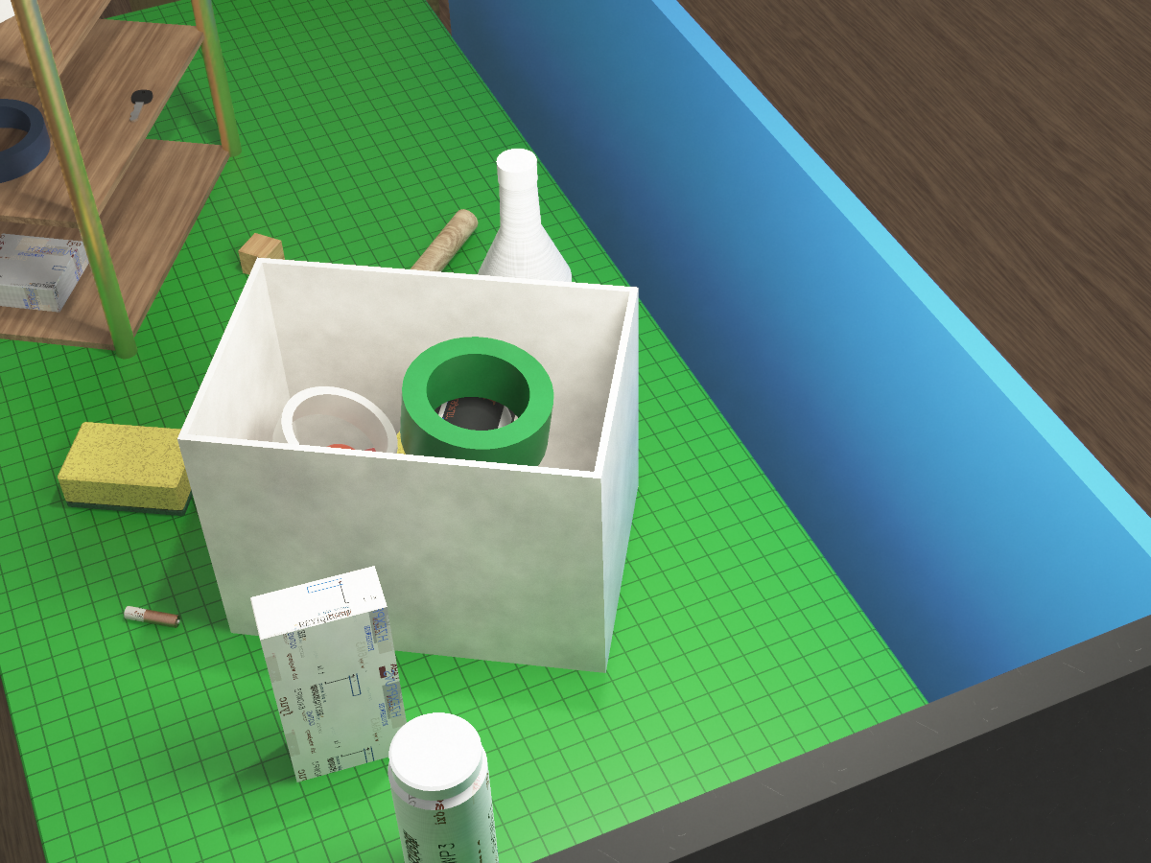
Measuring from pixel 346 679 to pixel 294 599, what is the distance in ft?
0.245

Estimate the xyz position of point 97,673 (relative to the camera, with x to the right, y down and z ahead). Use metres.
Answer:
(-0.372, 0.189, 1.323)

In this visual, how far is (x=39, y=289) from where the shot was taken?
1597 mm

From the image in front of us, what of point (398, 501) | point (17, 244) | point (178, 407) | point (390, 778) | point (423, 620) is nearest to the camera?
point (390, 778)

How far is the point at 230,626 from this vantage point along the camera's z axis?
1.342m

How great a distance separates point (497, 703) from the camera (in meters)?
1.293

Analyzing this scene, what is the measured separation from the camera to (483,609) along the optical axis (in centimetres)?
127.7

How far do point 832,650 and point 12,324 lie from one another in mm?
830

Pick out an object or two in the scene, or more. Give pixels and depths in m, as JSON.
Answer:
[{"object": "box", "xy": [39, 271], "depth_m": 1.614}]

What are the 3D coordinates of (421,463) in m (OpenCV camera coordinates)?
(-0.106, 0.022, 1.171)

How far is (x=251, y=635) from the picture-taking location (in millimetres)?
1346

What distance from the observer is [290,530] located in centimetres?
124.5

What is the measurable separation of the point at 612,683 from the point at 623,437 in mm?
189

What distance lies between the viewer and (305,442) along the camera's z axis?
146.7 centimetres

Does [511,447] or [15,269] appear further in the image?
[15,269]

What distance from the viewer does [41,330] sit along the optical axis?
1.598 metres

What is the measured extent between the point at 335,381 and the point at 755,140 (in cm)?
40.8
